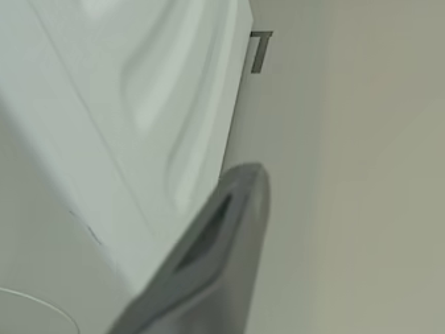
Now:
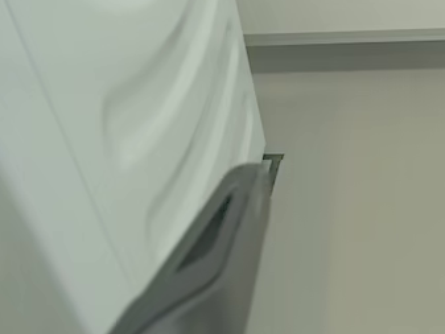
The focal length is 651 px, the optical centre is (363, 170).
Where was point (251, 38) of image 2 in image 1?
out of view
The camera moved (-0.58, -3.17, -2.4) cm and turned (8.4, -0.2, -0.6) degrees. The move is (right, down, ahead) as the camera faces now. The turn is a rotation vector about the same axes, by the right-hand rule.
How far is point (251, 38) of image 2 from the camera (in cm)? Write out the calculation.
Match in image 1: out of view, so can't triangulate
Estimated depth ≈ 96.0 cm
